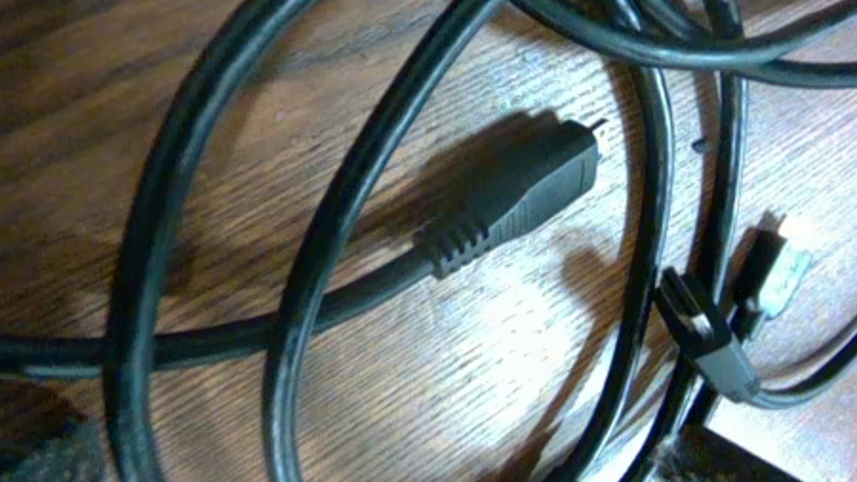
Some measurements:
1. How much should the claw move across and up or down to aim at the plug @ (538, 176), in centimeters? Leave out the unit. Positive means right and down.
(+2.7, -3.1)
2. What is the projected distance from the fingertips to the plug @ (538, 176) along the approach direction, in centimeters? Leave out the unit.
3.8
